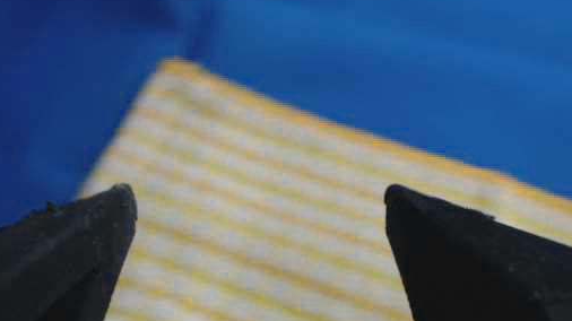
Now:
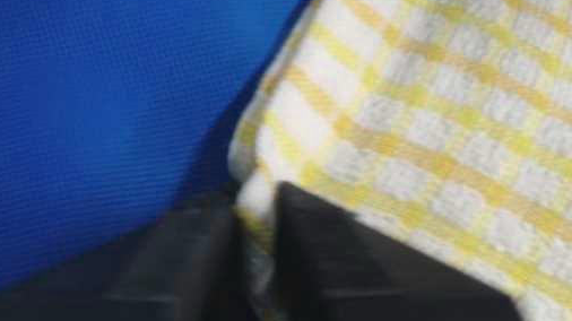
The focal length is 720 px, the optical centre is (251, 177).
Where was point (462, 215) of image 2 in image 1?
[146, 253]
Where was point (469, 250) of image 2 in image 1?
[150, 270]
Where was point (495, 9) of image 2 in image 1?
[166, 143]
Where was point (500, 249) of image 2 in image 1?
[166, 267]
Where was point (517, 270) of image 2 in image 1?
[175, 276]
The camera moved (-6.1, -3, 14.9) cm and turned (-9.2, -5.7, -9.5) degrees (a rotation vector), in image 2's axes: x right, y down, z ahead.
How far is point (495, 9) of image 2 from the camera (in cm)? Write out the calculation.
Match in image 1: (166, 143)
Lens distortion: small
With the camera's turn undone = (166, 143) rotated by (9.2, 5.7, 9.5) degrees = (253, 18)
Shift in x = 253 − 495 = -242 px
Pixels from centre = 253 − 251 = 2 px
Depth = (focal length × move right − pixels from centre × move ahead) ÷ shift = (720 × (-6.1) − 2 × 14.9) ÷ (-242) = (-4392 − 29.8) ÷ (-242) = -4421.8 ÷ (-242) = 18.3 cm
